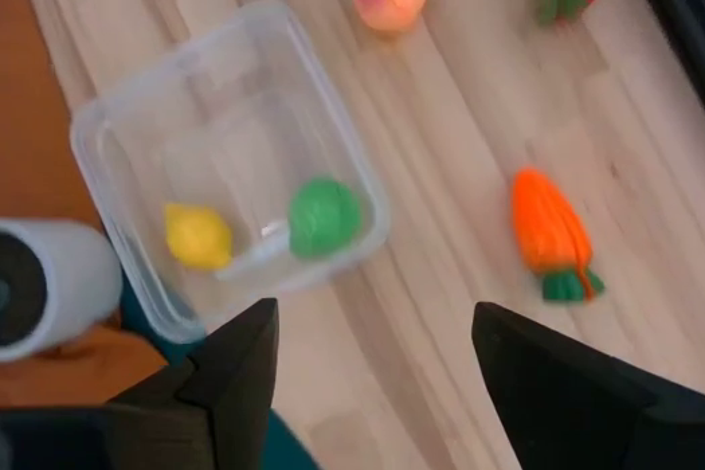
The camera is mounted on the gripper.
**If the wrist turned the camera toward the orange carrot, would it be turning left or right?**
right

**If the orange carrot is struck on the side facing toward the yellow lemon-shaped fruit at (196, 228), which way does it get knocked from the camera's view, right or left?**
right

